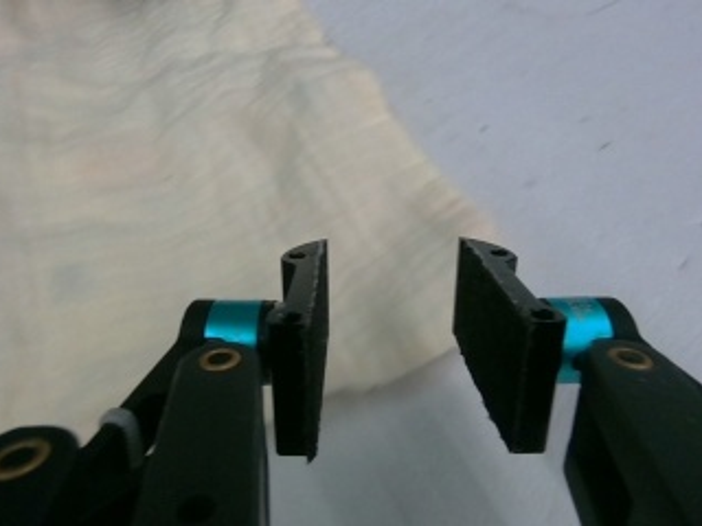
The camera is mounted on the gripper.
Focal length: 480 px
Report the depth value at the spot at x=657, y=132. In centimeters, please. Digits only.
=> 17.6
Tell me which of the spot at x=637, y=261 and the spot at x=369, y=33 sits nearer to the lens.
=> spot at x=637, y=261
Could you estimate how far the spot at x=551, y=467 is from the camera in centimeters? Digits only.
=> 12.6
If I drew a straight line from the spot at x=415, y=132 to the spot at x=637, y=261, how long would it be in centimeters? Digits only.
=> 9.3
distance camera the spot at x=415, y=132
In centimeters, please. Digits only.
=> 19.3
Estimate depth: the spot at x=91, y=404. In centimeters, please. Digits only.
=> 15.5
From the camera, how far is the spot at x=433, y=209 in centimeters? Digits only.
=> 17.3
